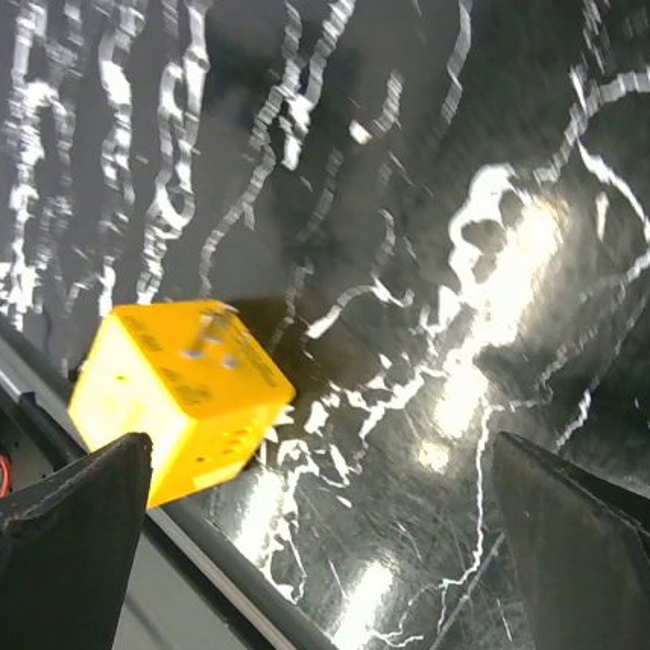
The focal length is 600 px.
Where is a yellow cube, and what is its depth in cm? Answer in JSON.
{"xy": [176, 372], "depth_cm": 21.8}
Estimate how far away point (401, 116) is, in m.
0.205
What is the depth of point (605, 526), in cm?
8.9
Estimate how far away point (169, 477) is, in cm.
22.7
